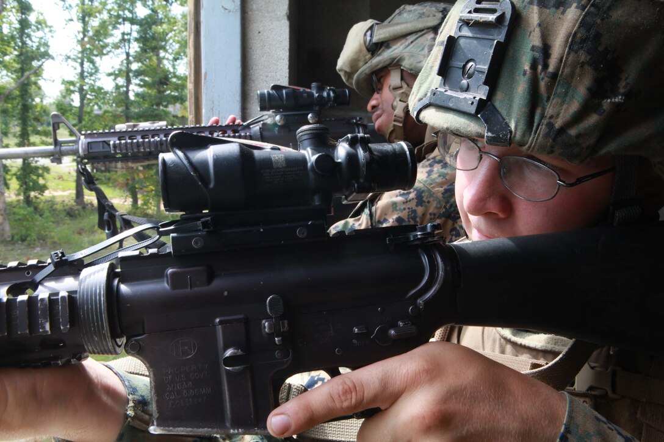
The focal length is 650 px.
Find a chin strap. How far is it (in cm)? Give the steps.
Position in the image: (398, 103)
Edges: (396, 141), (398, 66)
Span in the image = √((398 - 396)² + (141 - 66)²) = 75 px
Real span ≈ 12.3 cm
Distance from the camera = focal length × real span / span in the image = 650 × 12.3 / 75 = 106.6 cm
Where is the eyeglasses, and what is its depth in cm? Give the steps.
Position in the image: (511, 169)
Edges: (439, 147), (614, 169)
Span in the image = √((614 - 439)² + (169 - 147)²) = 176 px
Real span ≈ 13.9 cm
Distance from the camera = focal length × real span / span in the image = 650 × 13.9 / 176 = 51.3 cm
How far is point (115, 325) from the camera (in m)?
0.453
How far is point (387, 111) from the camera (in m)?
1.086
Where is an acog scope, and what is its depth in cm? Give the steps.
Position in the image: (301, 97)
Edges: (258, 99), (349, 96)
Span in the image = √((349 - 258)² + (99 - 96)²) = 91 px
Real span ≈ 15.0 cm
Distance from the camera = focal length × real span / span in the image = 650 × 15.0 / 91 = 107.1 cm
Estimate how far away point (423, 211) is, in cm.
84.1
